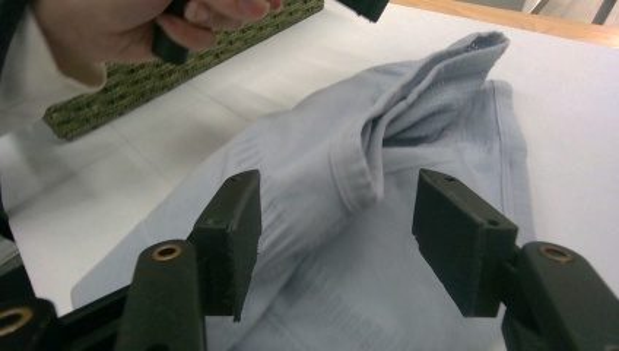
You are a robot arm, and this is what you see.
The estimated depth of the spot at pixel column 180, row 108 from the camera is 33.2 centimeters.
The estimated depth of the basket located at column 181, row 72 from the camera is 35.8 centimeters.
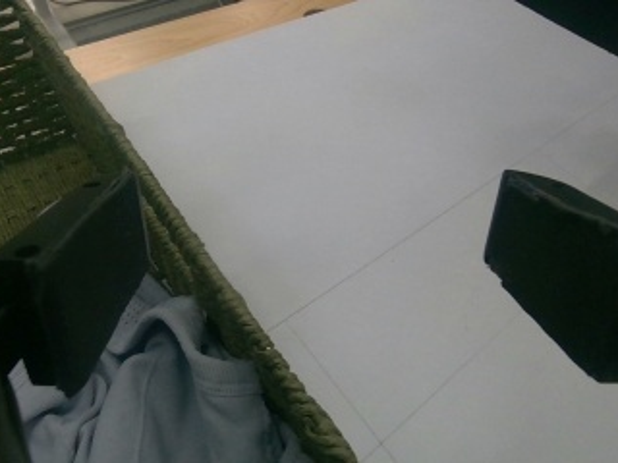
The estimated depth of the pale blue cloth located at column 170, row 396 from the camera is 20.3 centimeters.
The estimated depth of the spot at pixel column 31, row 31 from the camera is 25.4 centimeters.
